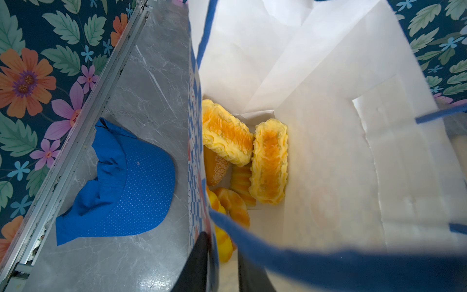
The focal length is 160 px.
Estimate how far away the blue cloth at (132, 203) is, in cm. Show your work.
Actual span: about 14.5 cm
Edge pixels: (86, 184), (164, 217)
Apparent span = sqrt((164 - 86)^2 + (217 - 184)^2) = 85 px
Distance from the camera = focal length * actual span / apparent span = 160 * 14.5 / 85 = 27.3 cm
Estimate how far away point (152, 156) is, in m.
0.321
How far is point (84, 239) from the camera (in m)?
0.286
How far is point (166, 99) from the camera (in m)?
0.384
